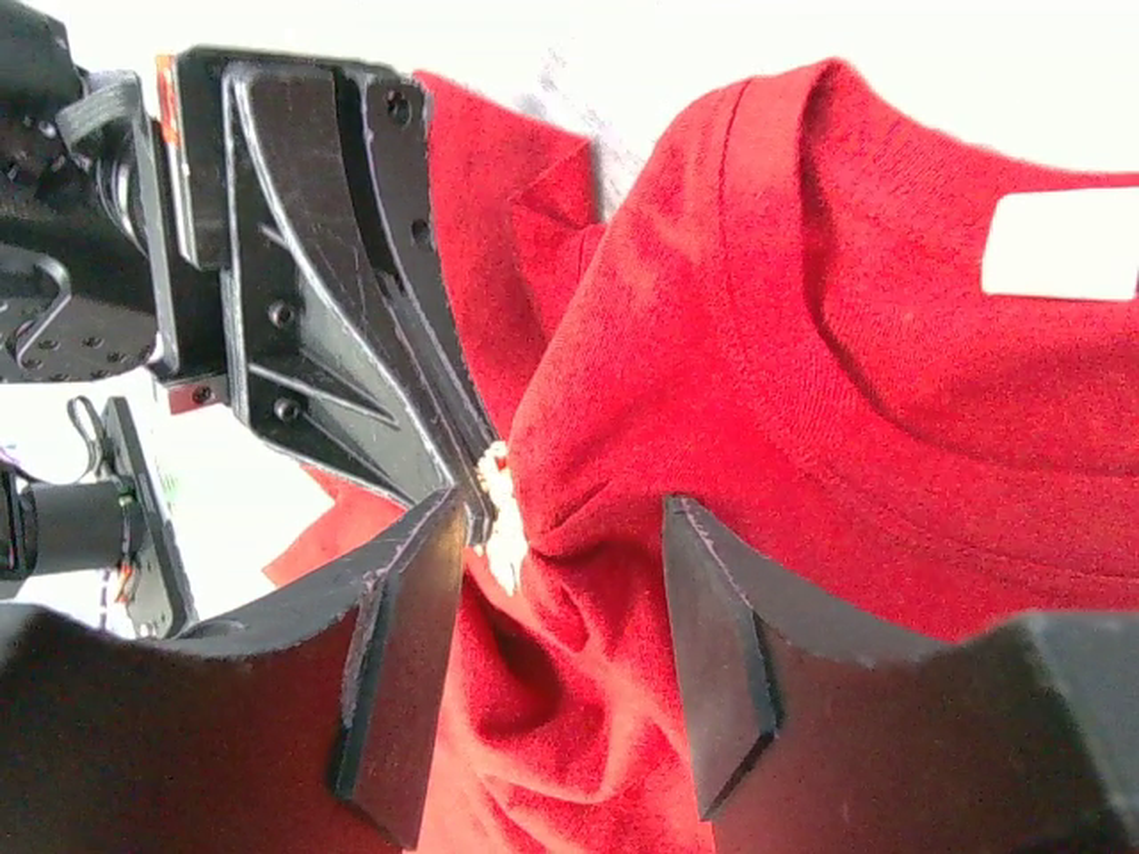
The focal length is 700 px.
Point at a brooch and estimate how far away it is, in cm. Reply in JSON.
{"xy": [502, 534], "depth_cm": 17.8}
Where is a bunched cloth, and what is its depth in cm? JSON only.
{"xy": [748, 356], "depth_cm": 17.4}
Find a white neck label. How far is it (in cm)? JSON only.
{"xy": [1063, 244], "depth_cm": 13.8}
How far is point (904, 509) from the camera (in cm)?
16.0
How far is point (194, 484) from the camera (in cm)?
43.9
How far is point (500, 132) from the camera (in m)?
0.251
